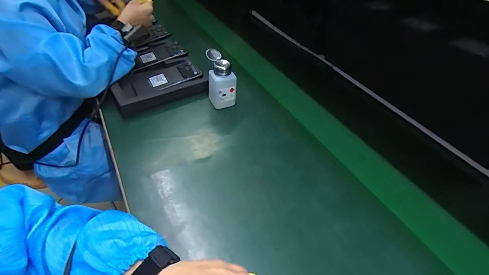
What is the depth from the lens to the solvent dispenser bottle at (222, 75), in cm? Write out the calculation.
Edge pixels: (215, 49), (221, 109)
Real span across the view ~ 13.8 cm
Apparent span = sqrt((221 - 215)**2 + (109 - 49)**2) = 60 px
Focal length ~ 250 px
Depth = focal length * real span / apparent span = 250 * 13.8 / 60 = 57.5 cm
